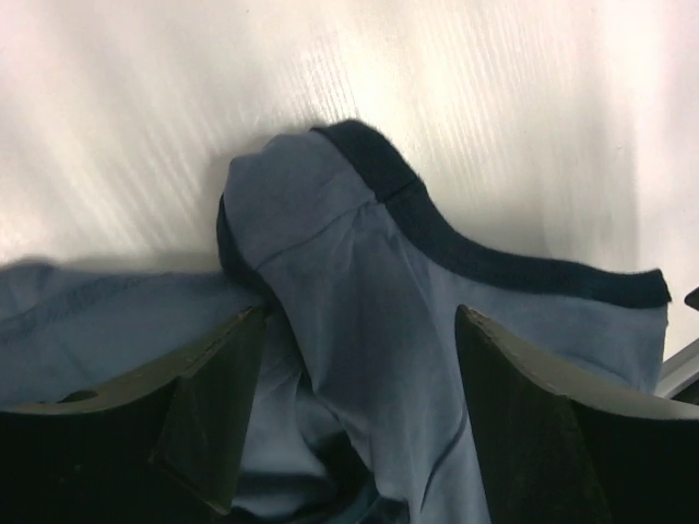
(1) In this picture, how far from the camera is point (x=71, y=261)? No need to be exact.
Solution: Approximately 6 inches
(2) the camera and point (x=9, y=324) more than 9 inches apart? True or false?
Solution: False
(3) Let me know the depth of point (x=318, y=289). No need to be exact.
Solution: Approximately 6 inches
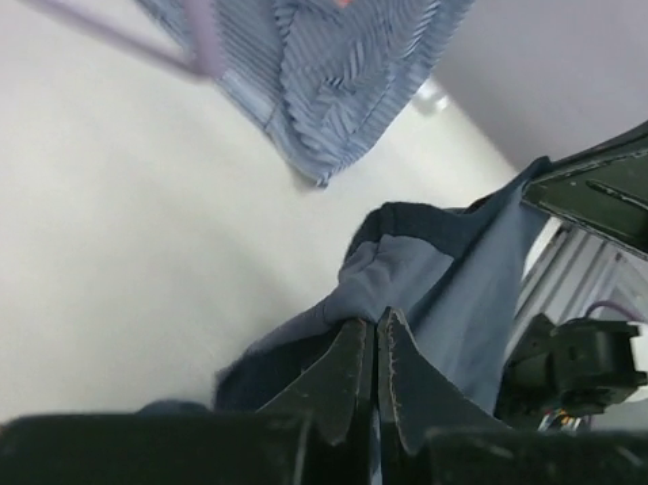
(4) In this picture, how far from the camera is point (x=571, y=129)? No need to be exact.
Solution: Approximately 28 inches
(5) the camera and point (x=79, y=193) more than 50 inches apart? True or false?
Solution: False
(6) Let me know the depth of point (x=578, y=328). No need to be exact.
Solution: Approximately 19 inches
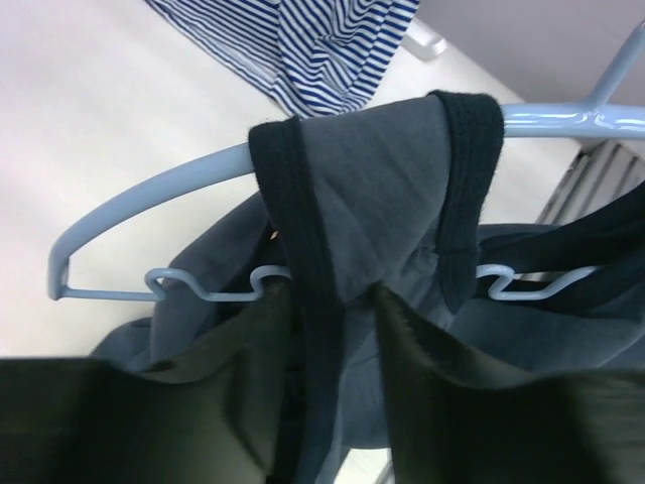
(7) In this picture, how far from the camera is point (x=107, y=191)? No need to be exact.
Solution: Approximately 15 inches
(8) the camera and point (x=519, y=186) more than 32 inches apart? True or false?
Solution: False
(9) Let me know the depth of point (x=583, y=169). No need to be exact.
Solution: Approximately 22 inches
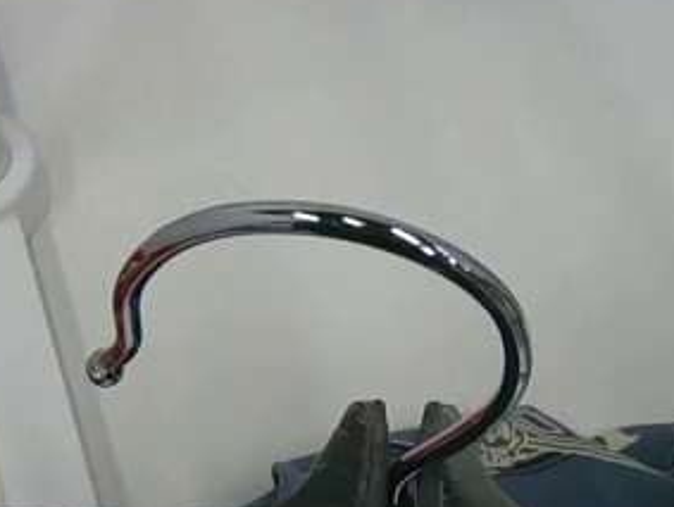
(10) In this picture, how far from the camera is point (x=236, y=136)? No need to be exact.
Solution: Approximately 17 inches
(11) the camera and point (x=139, y=501) more than 10 inches apart? True or false?
Solution: True
(12) Let me know the depth of point (x=341, y=353). No need to be exact.
Solution: Approximately 15 inches
